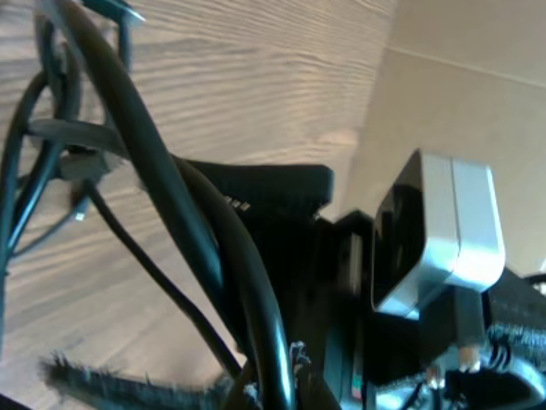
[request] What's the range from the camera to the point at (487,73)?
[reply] The point at (487,73) has a depth from the camera of 81.2 cm.
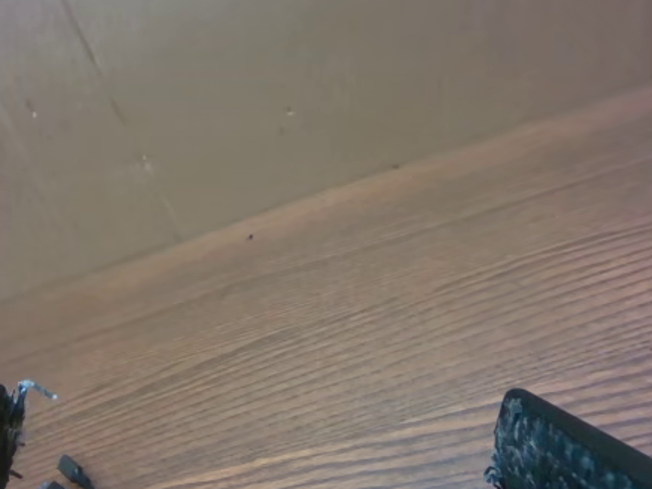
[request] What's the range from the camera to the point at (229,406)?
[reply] The point at (229,406) has a depth from the camera of 35.0 cm.
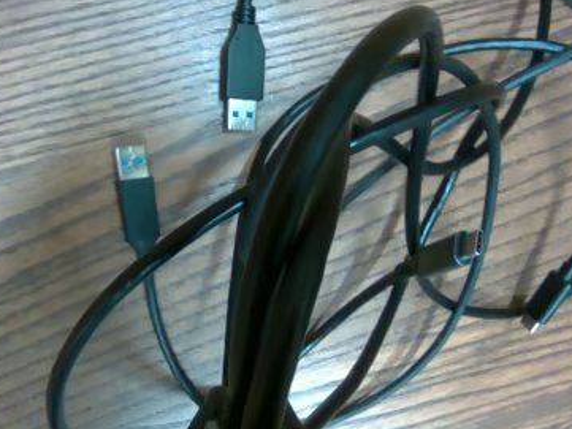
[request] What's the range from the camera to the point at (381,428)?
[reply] The point at (381,428) has a depth from the camera of 24.4 cm.
